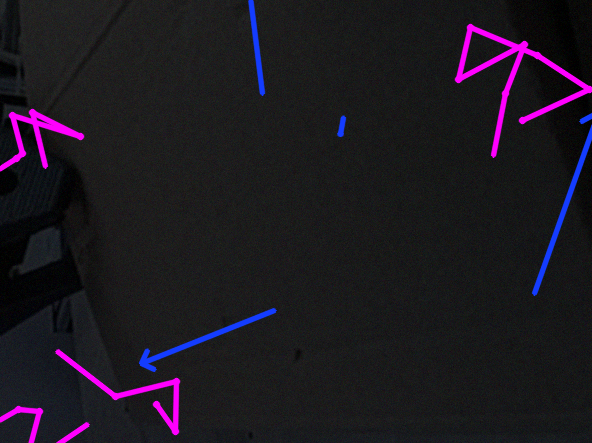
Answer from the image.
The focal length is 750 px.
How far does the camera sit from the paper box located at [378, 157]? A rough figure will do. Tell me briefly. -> Somewhere near 4 in.
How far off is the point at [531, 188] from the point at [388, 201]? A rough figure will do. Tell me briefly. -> Straight line: 1 in.
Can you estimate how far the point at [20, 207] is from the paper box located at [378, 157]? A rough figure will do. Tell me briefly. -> Straight line: 5 in.
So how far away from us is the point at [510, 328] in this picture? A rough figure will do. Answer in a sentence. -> The point at [510, 328] sits about 3 in away.
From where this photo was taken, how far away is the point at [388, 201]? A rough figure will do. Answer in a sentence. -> It's 4 in away.
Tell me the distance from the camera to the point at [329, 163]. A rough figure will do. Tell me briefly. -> About 4 in from the camera.
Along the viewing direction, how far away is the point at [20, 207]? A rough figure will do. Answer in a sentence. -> That's 8 in.
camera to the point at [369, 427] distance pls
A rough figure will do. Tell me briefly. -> 5 in, roughly.
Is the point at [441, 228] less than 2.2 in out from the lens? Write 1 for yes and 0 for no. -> 0
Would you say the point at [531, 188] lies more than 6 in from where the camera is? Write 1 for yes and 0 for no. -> 0
